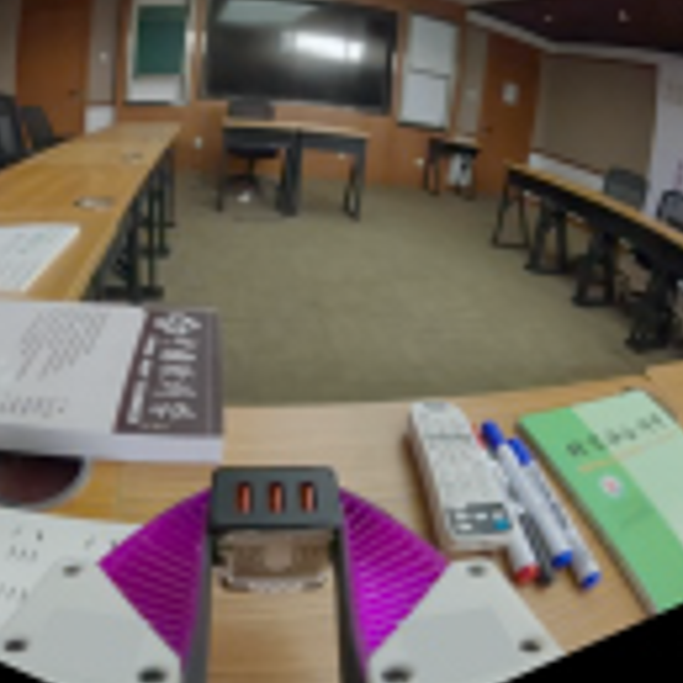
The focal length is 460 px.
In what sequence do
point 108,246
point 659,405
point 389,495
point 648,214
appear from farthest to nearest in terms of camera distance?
1. point 648,214
2. point 108,246
3. point 659,405
4. point 389,495

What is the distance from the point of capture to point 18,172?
41.80 inches

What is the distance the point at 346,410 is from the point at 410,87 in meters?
5.836

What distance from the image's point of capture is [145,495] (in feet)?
0.860

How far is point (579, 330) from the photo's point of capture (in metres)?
2.598

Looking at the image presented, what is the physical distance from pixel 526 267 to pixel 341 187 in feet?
8.024

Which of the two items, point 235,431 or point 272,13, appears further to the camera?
point 272,13

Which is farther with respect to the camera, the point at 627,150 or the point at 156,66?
the point at 627,150

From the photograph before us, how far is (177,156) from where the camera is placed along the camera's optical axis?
15.599ft

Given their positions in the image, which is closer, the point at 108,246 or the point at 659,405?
the point at 659,405

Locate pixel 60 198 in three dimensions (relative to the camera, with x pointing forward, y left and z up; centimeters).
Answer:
(82.8, 59.5, 30.6)

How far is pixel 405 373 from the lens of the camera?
1.893m

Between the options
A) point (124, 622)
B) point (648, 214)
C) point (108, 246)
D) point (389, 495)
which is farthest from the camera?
point (648, 214)

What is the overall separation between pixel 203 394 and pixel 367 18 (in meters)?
5.729

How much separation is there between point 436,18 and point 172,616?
20.881 ft

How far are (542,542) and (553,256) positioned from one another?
424.4 centimetres

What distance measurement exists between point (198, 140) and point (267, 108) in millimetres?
1037

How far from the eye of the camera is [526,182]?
345.3 centimetres

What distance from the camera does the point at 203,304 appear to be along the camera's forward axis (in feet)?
6.959

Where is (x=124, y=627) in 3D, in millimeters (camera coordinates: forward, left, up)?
(70, 40, -57)

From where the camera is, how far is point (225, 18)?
409.3cm

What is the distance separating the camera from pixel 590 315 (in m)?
2.889

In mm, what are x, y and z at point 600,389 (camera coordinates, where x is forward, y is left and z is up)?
(468, -300, -57)
